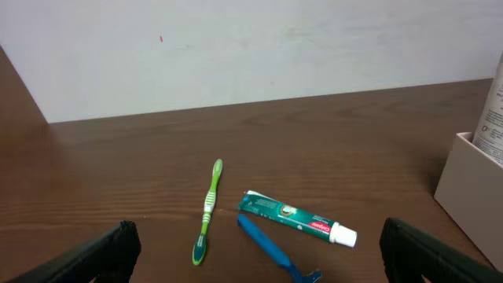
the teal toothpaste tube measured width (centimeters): 2.2
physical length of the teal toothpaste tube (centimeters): 14.0
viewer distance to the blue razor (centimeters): 28.1
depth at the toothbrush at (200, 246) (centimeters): 27.4
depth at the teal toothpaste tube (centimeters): 31.6
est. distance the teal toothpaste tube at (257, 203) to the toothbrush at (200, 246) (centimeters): 8.3
